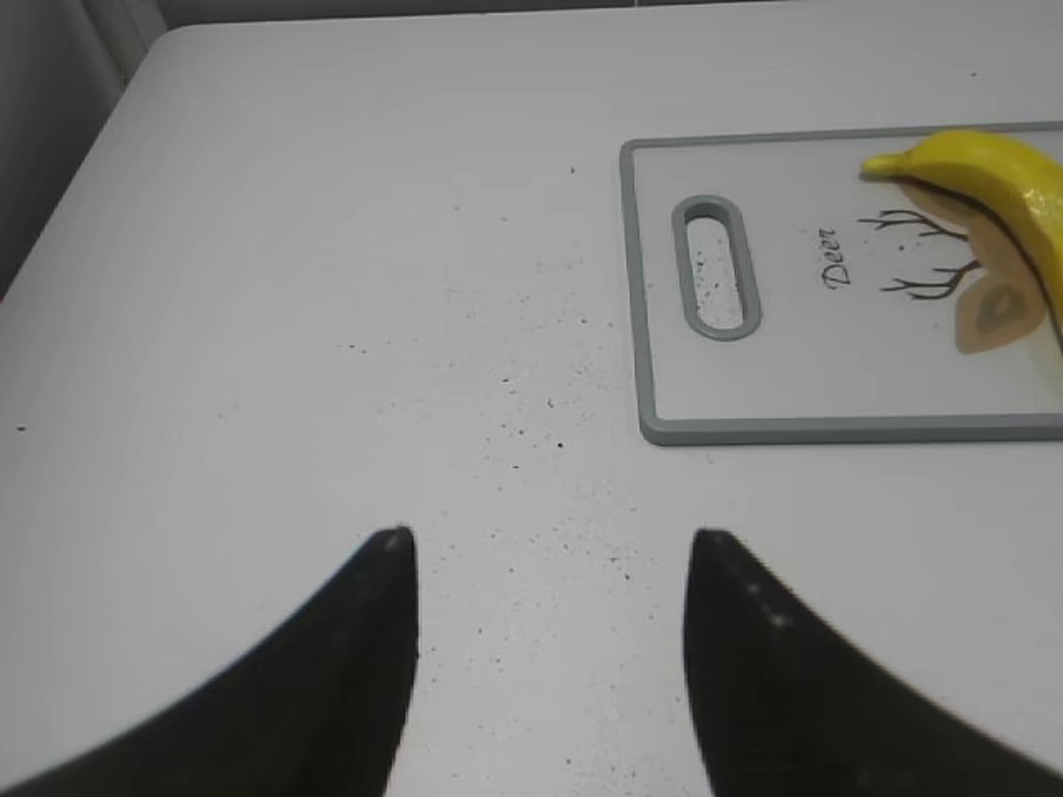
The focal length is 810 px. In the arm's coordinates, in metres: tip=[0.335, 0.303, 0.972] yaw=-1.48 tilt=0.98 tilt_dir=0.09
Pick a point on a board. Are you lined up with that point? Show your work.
Board: pixel (798, 429)
Spot straight below the gripper: below the image
Error right in the image ≈ 0.118 m
Error up in the image ≈ 0.161 m
Image right, in the arm's axes = (cos(yaw), sin(yaw)) = (cos(-1.48), sin(-1.48)) = (0.091, -0.996)
Image up, in the arm's axes = (-sin(yaw), cos(yaw)) = (0.996, 0.091)
Move = error right × image right + error up × image up = 0.118 × (0.091, -0.996) + 0.161 × (0.996, 0.091) = (0.171, -0.103) m
Target = tip + move = (0.335, 0.303) + (0.171, -0.103) = (0.506, 0.200) m
Distance to move = √(0.171² + (-0.103)²) = 0.200 m
Lined up (within 0.02 m)? 0.200 ≥ 0.02, so no
